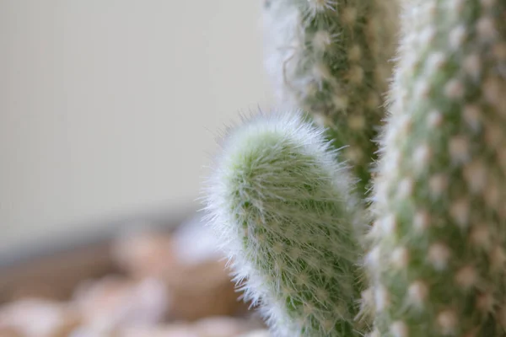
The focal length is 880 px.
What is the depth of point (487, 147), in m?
0.125
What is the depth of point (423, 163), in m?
0.127
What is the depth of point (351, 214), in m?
0.150
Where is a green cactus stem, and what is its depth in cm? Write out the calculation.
Location: (290, 226)
Endpoints: (256, 116), (324, 335)
Apparent size = sqrt((324 - 256)**2 + (335 - 116)**2) = 229 px
Real size ~ 3.8 cm
Distance = focal length * real size / apparent size = 880 * 3.8 / 229 = 14.6 cm
